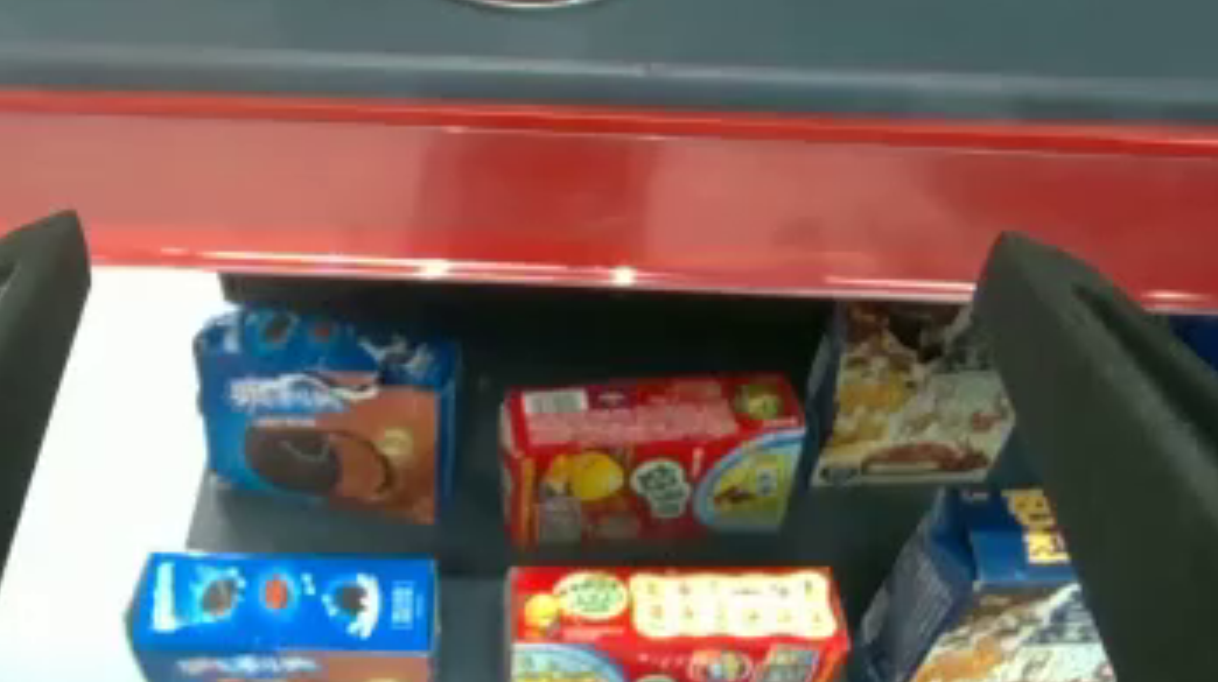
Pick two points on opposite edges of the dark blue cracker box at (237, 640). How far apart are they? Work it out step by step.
Physical size ≈ 13.6 cm
Endpoints: (131, 640), (435, 640)
Size in pixels = 435 − 131 = 304 px
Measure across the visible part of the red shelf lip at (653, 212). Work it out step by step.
Physical size ≈ 4.0 cm
Endpoints: (651, 285), (658, 111)
Size in pixels = √((658 − 651)² + (285 − 111)²) = 174 px
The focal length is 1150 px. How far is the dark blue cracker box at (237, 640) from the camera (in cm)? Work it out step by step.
Distance from the camera = focal length × physical size ÷ size in pixels = 1150 × 13.6 ÷ 304 = 51.4 cm
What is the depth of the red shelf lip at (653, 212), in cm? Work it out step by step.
Distance from the camera = focal length × physical size ÷ size in pixels = 1150 × 4.0 ÷ 174 = 26.4 cm
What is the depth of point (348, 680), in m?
0.529
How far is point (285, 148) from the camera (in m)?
0.256
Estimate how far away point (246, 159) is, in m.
0.258
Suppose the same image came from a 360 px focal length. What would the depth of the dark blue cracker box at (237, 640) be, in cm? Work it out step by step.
Distance from the camera = focal length × physical size ÷ size in pixels = 360 × 13.6 ÷ 304 = 16.1 cm
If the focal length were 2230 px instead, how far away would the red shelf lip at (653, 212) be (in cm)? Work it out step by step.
Distance from the camera = focal length × physical size ÷ size in pixels = 2230 × 4.0 ÷ 174 = 51.3 cm
